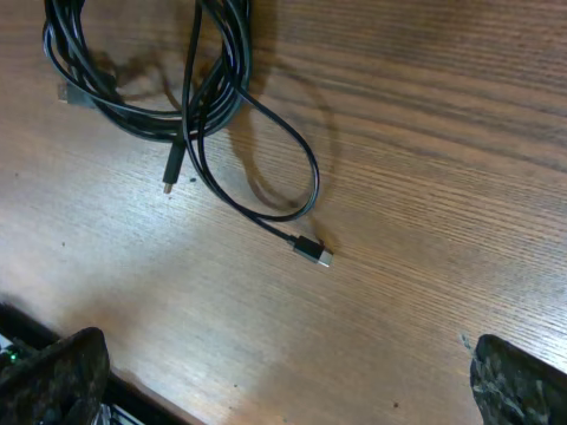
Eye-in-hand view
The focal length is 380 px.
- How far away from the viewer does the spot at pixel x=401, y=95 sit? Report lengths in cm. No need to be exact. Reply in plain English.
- Seen from the camera, the spot at pixel x=401, y=95 lies at a depth of 17 cm.
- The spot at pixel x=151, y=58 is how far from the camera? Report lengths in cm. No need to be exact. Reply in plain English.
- The spot at pixel x=151, y=58 has a depth from the camera of 24 cm.
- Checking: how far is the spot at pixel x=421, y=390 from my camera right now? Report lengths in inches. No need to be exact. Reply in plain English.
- The camera sees the spot at pixel x=421, y=390 at a depth of 9 in.
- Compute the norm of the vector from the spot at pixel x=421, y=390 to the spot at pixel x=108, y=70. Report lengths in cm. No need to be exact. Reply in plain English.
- The straight-line distance between the spot at pixel x=421, y=390 and the spot at pixel x=108, y=70 is 29 cm.
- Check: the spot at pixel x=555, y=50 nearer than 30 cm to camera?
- yes
